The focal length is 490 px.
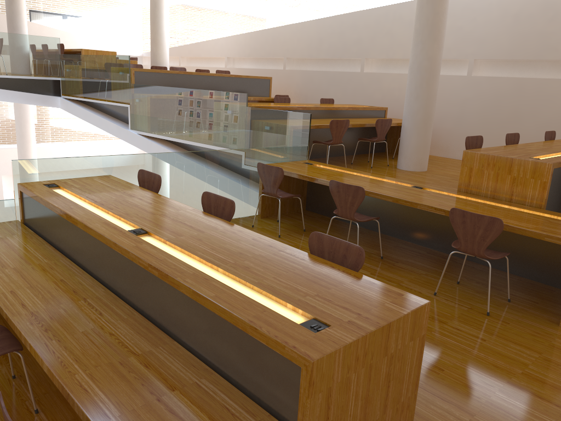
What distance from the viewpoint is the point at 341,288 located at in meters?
2.21

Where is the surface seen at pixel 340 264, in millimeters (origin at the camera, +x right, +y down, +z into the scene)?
(321, 289, 2603)

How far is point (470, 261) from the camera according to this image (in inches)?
175

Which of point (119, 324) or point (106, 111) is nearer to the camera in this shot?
point (119, 324)

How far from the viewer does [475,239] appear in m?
3.40

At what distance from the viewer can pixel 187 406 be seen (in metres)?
1.83

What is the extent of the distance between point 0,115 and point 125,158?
36.6ft

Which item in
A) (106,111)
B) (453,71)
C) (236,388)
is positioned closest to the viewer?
(236,388)

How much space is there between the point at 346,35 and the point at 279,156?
5170mm

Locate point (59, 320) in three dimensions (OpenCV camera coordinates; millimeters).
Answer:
(-1088, 545, 2398)

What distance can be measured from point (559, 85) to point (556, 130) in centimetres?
64

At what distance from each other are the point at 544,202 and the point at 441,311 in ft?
4.62

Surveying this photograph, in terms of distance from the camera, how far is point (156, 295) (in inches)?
94.0

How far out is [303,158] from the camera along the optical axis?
5789 mm

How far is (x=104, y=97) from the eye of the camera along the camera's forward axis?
28.8 ft

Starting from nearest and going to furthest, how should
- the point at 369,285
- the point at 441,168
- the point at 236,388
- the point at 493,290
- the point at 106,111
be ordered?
the point at 236,388 → the point at 369,285 → the point at 493,290 → the point at 441,168 → the point at 106,111

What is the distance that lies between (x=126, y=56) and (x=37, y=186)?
498cm

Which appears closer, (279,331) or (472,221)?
(279,331)

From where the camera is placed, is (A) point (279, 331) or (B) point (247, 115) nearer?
(A) point (279, 331)

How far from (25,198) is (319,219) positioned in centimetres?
300

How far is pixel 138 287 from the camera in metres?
2.52

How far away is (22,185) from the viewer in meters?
3.76

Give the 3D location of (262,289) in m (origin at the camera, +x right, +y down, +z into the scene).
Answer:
(-0.08, 0.35, 2.14)
